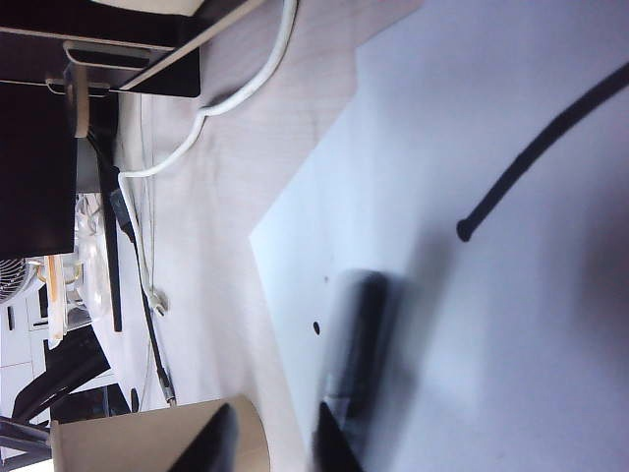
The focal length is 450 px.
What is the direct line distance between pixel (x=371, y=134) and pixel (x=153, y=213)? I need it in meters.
0.333 m

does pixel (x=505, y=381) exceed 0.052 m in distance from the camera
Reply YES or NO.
YES

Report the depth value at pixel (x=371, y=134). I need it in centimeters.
14.7 cm

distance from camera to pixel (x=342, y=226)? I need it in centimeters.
16.4 cm

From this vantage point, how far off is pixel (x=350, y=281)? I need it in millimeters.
163 mm

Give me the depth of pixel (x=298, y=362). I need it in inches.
8.0 in

